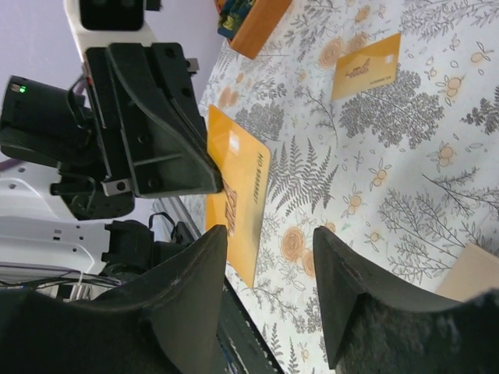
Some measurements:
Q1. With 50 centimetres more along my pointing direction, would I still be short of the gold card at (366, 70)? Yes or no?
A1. No

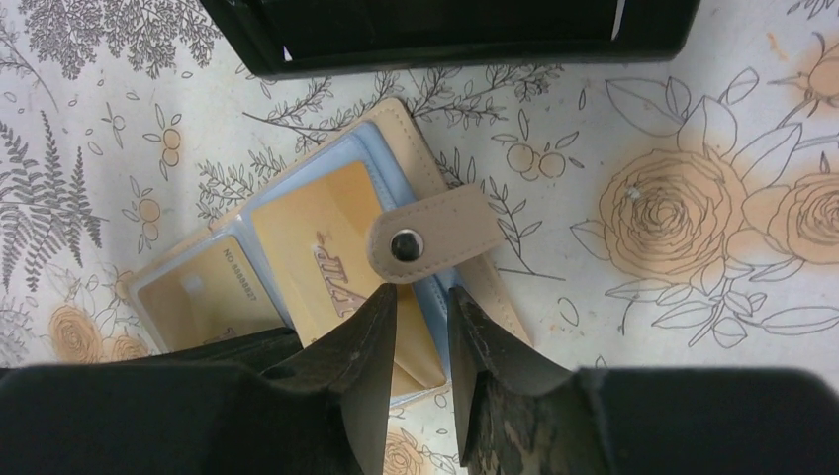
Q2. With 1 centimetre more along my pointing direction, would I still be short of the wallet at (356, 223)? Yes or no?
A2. Yes

